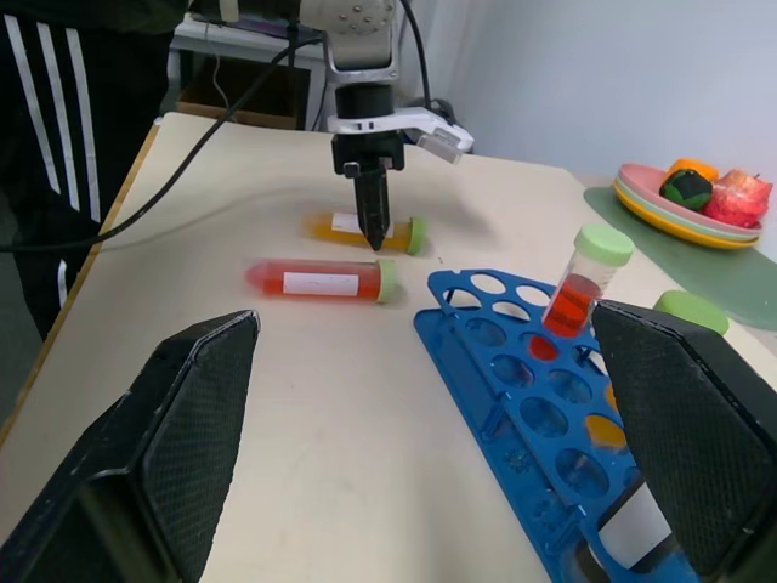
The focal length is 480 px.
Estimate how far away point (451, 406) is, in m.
0.314
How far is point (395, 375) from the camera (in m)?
0.326
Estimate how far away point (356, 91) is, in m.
0.373
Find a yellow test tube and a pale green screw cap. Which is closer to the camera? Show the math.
Yellow test tube: pixel (338, 227), depth ≈ 42.9 cm
Pale green screw cap: pixel (602, 243), depth ≈ 28.8 cm
Comparison: 28.8 < 42.9
Closer: pale green screw cap
